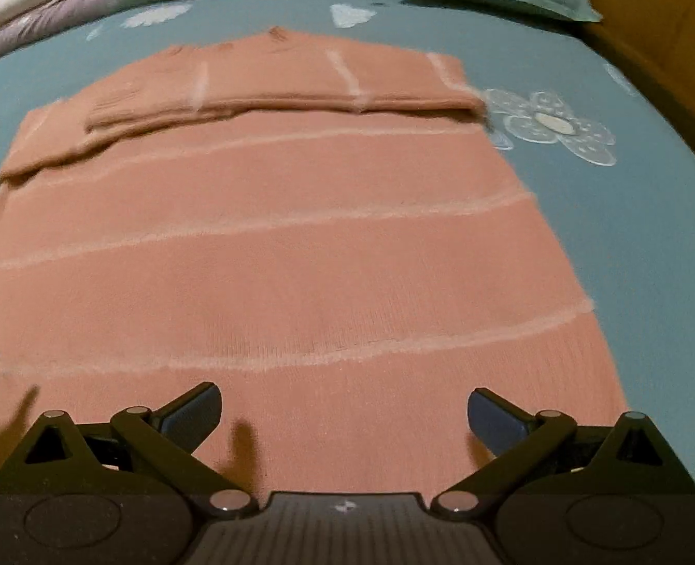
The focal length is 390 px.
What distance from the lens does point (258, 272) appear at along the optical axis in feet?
0.688

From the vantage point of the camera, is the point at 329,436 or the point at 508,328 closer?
the point at 329,436

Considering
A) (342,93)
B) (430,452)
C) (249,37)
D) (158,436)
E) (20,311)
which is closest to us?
(158,436)

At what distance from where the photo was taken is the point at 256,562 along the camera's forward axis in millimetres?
39

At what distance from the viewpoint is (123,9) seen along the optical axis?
2.007ft

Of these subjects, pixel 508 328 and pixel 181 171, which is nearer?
pixel 508 328

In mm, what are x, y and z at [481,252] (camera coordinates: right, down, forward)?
(81, -19, 225)

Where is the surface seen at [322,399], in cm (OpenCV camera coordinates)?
(-1.2, 5.4, 17.4)

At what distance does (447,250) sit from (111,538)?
21.6 centimetres

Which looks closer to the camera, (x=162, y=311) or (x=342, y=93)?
(x=162, y=311)

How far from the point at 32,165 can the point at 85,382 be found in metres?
0.249

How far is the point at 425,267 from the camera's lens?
0.712 feet

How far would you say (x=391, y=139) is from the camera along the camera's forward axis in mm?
284

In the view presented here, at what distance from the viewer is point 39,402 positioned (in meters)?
0.155

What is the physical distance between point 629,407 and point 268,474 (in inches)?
7.96

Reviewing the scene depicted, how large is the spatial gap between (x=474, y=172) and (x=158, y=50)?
0.466 m

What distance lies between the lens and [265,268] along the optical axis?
0.692 ft

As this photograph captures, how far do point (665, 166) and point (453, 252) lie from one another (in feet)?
1.206

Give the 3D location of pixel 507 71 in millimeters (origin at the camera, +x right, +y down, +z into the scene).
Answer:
(207, -278, 419)

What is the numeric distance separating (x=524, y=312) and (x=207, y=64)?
15.06 inches

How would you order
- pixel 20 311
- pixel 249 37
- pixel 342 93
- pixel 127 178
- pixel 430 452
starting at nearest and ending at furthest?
pixel 430 452
pixel 20 311
pixel 127 178
pixel 342 93
pixel 249 37

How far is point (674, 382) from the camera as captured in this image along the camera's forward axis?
18.0 cm

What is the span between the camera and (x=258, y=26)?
1.531ft
